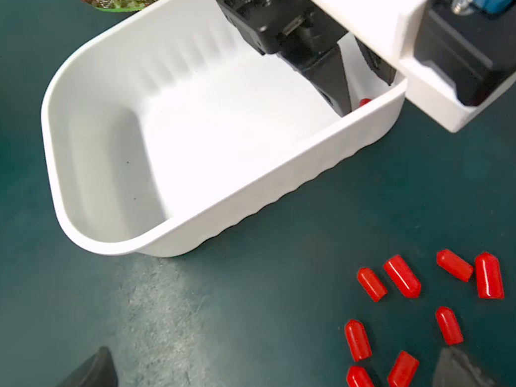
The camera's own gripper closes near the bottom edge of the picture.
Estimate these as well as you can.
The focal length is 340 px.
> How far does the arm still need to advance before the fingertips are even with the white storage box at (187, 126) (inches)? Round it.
9
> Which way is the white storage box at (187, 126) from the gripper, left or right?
left
